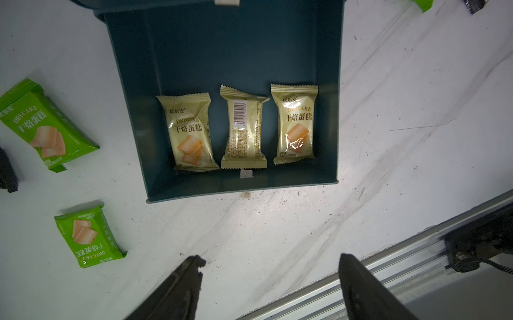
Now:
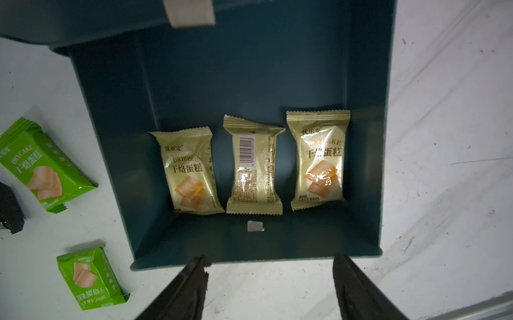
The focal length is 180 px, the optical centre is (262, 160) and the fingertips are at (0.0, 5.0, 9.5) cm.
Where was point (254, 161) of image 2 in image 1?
[245, 122]
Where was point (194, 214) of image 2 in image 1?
[192, 171]
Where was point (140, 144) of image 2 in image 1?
[147, 107]
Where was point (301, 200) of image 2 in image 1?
[282, 156]
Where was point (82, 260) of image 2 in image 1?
[83, 217]
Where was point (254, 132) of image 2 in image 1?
[245, 98]
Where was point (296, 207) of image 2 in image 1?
[277, 162]
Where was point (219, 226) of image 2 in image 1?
[214, 180]
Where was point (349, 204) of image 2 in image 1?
[317, 161]
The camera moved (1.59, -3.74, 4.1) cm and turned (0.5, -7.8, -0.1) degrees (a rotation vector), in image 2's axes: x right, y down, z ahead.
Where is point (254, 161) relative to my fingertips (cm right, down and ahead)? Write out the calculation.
Same point in image 1: (245, 122)
Lens distortion: small, but non-square pixels can throw off triangulation
Depth ~ 16.0 cm
Right of the camera = (x - centre x) * depth / focal length = (254 - 262) * 16.0 / 180 = -0.7 cm
Down from the camera = (y - centre y) * depth / focal length = (161 - 160) * 16.0 / 180 = 0.1 cm
Offset = (right, down, depth) - fingertips = (-0.7, 0.1, 16.0) - (0.0, 5.0, 9.5) = (-0.7, -4.9, 6.5) cm
Between the fingers? no
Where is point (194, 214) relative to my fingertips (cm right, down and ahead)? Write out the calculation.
Same point in image 1: (192, 171)
Lens distortion: small
Corrected for the turn = (192, 171) rotated by (-0.5, 7.8, 0.1) degrees = (219, 172)
Parallax in y = 172 - 214 = -42 px
Pixels from centre = 172 - 160 = 12 px
Depth = (focal length * move down - pixels from centre * move ahead) / parallax = (180 * (-3.74) - 12 * 4.1) / (-42) = (-673.2 - 49.2) / (-42) = -722.4 / (-42) = 17.2 cm
Right of the camera ~ -6.5 cm
Down from the camera ~ 4.9 cm
Offset = (right, down, depth) - fingertips = (-6.5, 4.9, 17.2) - (0.0, 5.0, 9.5) = (-6.5, -0.1, 7.7) cm
Between the fingers? no
